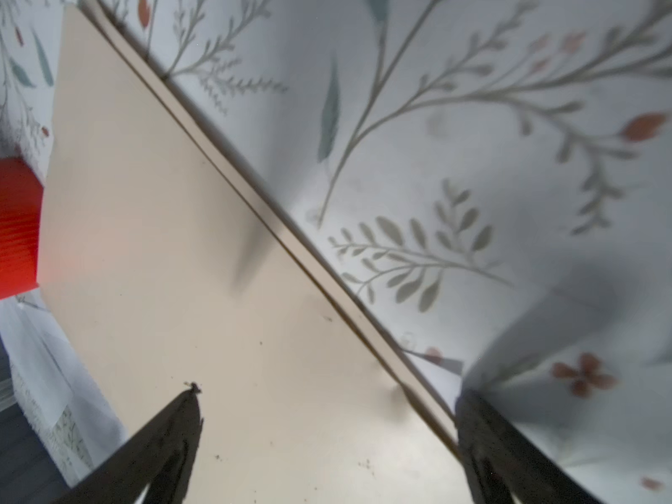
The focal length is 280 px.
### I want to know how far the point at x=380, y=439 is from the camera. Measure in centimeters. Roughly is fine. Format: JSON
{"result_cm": 12}

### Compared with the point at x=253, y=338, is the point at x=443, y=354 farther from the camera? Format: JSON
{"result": false}

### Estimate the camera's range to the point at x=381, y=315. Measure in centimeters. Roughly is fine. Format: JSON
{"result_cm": 10}

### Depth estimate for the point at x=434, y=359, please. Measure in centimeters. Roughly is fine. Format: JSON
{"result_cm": 10}

